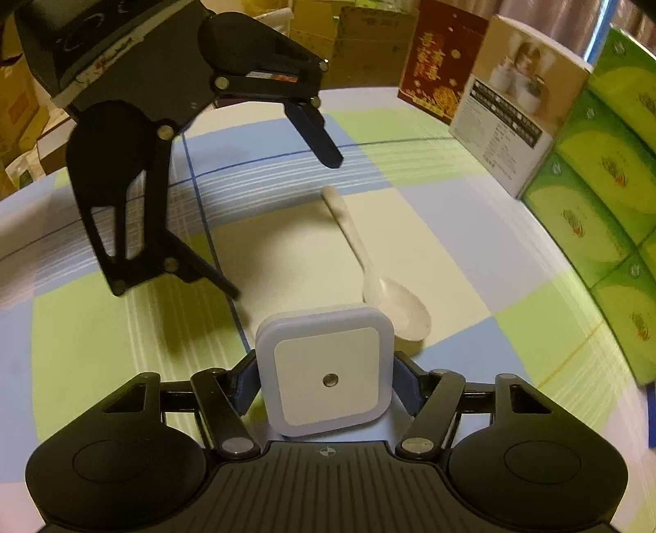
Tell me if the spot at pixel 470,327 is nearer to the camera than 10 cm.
No.
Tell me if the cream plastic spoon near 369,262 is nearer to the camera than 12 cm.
No.
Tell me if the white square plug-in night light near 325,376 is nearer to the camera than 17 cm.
Yes.
